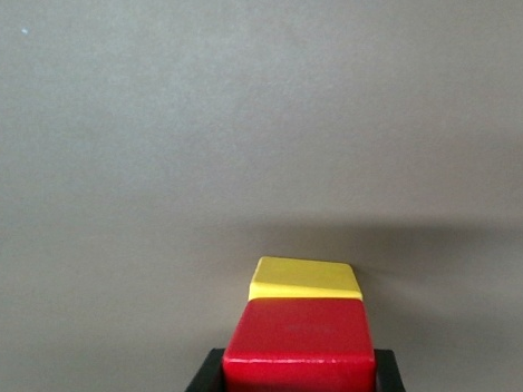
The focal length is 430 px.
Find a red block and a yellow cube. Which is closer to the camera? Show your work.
Red block: pixel (299, 388), depth ≈ 14.5 cm
Yellow cube: pixel (306, 277), depth ≈ 20.5 cm
Comparison: 14.5 < 20.5
Answer: red block
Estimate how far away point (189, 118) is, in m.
0.22
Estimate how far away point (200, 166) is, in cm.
22.7
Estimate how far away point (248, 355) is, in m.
0.14
